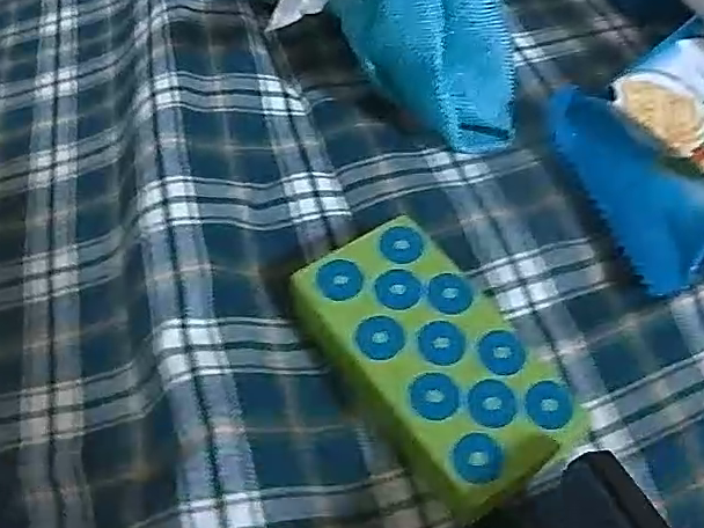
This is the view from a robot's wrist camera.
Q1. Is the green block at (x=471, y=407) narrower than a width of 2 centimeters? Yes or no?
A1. No.

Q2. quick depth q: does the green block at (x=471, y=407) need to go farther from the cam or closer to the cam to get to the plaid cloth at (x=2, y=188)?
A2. Farther.

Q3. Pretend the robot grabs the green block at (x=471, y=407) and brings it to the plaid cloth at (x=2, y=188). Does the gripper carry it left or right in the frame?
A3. Left.

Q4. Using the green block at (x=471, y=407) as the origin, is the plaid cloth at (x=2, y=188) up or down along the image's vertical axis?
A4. Up.

